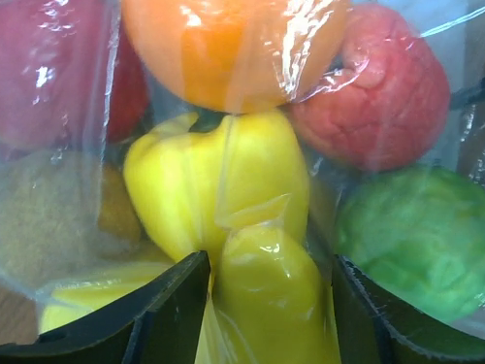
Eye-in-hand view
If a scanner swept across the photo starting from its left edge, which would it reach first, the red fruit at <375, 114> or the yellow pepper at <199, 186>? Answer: the yellow pepper
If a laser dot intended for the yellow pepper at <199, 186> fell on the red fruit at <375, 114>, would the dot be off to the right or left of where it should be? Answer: right
